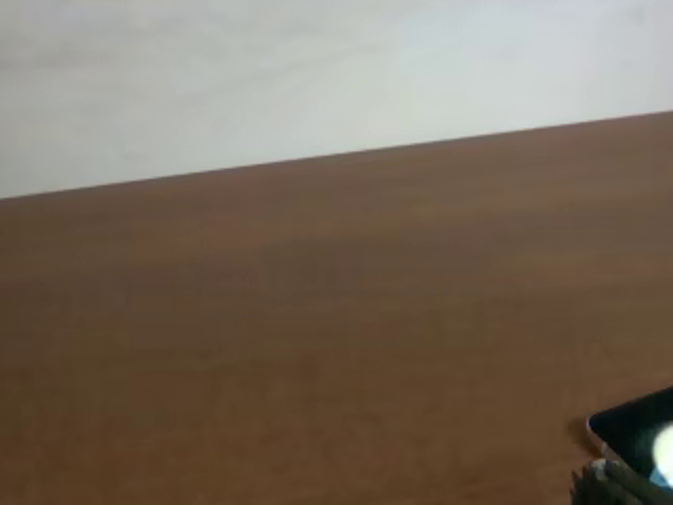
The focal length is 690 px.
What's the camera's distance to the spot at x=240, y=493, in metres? 0.306 m
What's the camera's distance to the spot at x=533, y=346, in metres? 0.390 m
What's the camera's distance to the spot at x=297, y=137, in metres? 0.620 m
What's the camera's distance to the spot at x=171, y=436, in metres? 0.339 m
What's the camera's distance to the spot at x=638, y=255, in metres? 0.465 m
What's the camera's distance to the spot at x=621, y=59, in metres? 0.640 m
